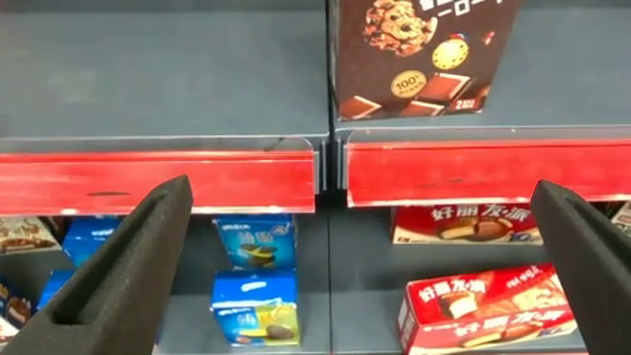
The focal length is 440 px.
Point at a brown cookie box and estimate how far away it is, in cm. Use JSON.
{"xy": [424, 30], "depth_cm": 22.6}
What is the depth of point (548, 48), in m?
0.315
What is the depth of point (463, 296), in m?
0.527
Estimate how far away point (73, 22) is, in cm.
35.2
